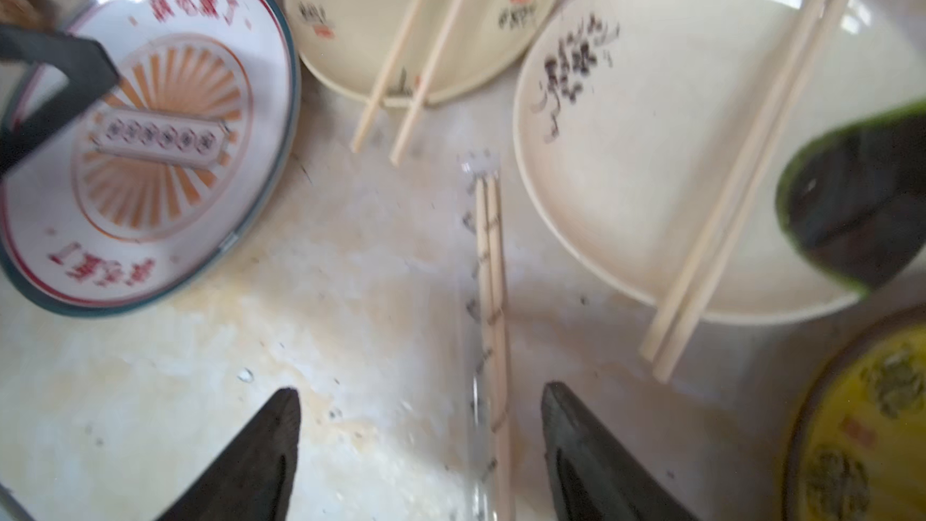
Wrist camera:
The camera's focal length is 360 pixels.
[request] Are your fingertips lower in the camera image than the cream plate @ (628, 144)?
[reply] Yes.
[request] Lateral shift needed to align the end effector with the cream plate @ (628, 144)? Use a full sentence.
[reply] The side offset from the fingertips to the cream plate @ (628, 144) works out to 98 millimeters right.
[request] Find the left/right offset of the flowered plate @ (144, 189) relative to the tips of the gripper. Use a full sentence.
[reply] In the left-right direction, the flowered plate @ (144, 189) is displaced from the claw by 162 millimeters left.
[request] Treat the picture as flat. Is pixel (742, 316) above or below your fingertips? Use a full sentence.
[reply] In the picture, pixel (742, 316) is above the fingertips.
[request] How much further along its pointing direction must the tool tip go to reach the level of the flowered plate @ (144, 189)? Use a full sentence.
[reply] Ignoring sideways offset, the flowered plate @ (144, 189) is ahead of the fingertips along the approach axis by 130 millimeters.
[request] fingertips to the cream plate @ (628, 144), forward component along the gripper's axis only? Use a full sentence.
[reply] The along-axis distance from the fingertips to the cream plate @ (628, 144) works out to 102 millimeters.
